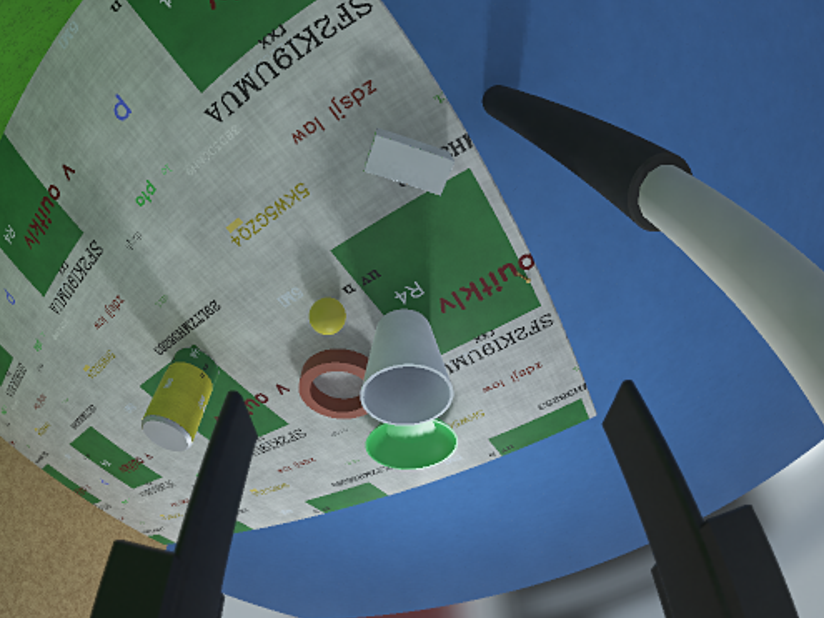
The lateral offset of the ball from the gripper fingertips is 7.9 centimeters to the left.
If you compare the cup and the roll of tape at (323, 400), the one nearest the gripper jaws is the cup.
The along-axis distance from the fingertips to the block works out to 25.8 centimeters.
